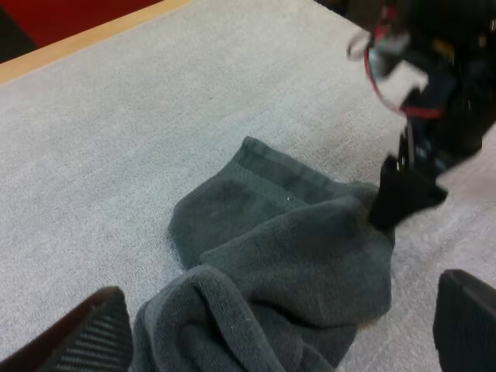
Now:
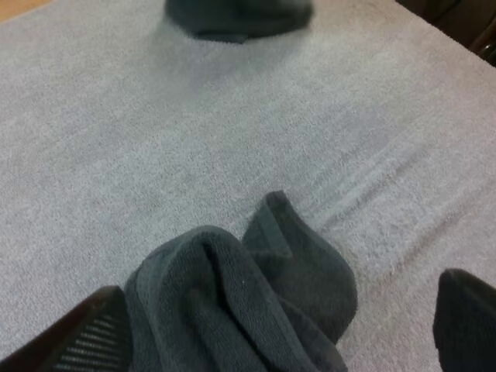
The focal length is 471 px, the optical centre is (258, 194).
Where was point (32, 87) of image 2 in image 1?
[51, 132]
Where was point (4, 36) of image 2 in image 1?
[25, 86]
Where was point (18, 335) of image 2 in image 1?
hidden
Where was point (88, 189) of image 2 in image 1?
[102, 224]
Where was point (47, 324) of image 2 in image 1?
hidden
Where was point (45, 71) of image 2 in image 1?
[63, 117]
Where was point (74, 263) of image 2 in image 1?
[88, 292]
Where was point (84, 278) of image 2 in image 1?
hidden
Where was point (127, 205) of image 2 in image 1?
[138, 238]
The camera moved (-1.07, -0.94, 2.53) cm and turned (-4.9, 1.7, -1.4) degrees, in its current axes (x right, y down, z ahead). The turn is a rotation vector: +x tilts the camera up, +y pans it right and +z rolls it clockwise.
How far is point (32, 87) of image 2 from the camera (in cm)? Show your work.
In image 1: (51, 132)
Lens distortion: small
With the camera's turn undone = (51, 132) rotated by (4.9, -1.7, 1.4) degrees = (33, 84)
Shift in y = 84 − 87 = -3 px, too small to triangulate
Depth by eye ≈ 48.1 cm
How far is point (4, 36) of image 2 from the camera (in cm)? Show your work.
In image 1: (25, 86)
Lens distortion: small
With the camera's turn undone = (25, 86) rotated by (4.9, -1.7, 1.4) degrees = (5, 34)
Shift in y = 34 − 36 = -2 px, too small to triangulate
Depth by eye ≈ 51.4 cm
